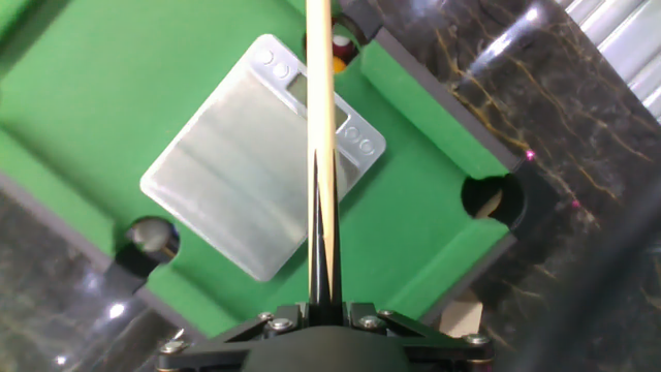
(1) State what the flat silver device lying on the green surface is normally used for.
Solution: It is used for weighing small items.
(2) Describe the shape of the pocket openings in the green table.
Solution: Round
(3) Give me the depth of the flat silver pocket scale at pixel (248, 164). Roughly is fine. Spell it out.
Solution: Twenty-nine centimetres.
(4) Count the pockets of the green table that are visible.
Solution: Three pockets
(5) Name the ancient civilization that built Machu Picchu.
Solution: The Inca
